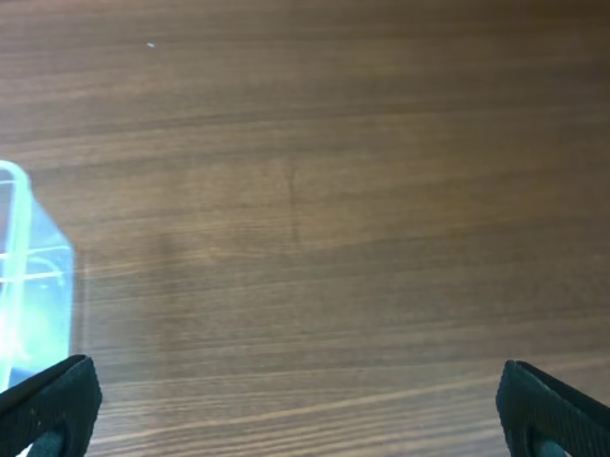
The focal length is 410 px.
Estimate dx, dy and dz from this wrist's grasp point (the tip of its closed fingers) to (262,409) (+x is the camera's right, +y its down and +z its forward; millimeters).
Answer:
(-28, 91, 190)

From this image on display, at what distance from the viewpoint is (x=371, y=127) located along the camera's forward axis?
415mm

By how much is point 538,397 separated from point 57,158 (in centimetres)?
42.0

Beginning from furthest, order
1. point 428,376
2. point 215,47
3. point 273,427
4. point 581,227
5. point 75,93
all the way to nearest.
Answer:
point 215,47 → point 75,93 → point 581,227 → point 428,376 → point 273,427

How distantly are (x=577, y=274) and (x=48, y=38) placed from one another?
590 mm

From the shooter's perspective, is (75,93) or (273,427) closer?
(273,427)

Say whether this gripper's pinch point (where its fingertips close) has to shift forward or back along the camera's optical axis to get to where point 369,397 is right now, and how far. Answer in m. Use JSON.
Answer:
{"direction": "forward", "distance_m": 0.197}

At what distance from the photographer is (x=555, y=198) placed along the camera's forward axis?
1.257 ft

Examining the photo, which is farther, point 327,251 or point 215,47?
point 215,47

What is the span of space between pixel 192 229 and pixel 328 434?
192 millimetres

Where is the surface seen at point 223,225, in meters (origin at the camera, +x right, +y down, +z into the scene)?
(-0.070, -0.003, 0.353)

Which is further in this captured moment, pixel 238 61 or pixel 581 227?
pixel 238 61

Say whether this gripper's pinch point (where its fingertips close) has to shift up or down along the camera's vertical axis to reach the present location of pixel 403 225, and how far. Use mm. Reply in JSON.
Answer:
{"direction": "up", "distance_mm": 37}

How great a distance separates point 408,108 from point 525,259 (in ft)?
0.617

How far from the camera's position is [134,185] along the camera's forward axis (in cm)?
36.9

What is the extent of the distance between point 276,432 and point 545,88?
0.445m

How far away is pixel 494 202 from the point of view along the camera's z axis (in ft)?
1.239

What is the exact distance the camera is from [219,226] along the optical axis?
0.353 metres

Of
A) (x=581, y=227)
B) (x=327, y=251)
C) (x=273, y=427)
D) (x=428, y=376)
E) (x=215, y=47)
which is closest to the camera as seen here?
(x=273, y=427)

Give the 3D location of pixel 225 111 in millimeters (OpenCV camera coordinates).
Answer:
(-81, -119, 417)

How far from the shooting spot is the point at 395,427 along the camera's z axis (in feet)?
0.932

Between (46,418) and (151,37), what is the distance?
1.589ft

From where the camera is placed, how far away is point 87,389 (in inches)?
3.53

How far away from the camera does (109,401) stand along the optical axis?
28.2cm

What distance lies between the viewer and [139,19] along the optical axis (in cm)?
48.0

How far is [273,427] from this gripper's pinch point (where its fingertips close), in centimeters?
21.2

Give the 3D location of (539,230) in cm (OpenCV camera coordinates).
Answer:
(20.7, 0.2, 36.5)
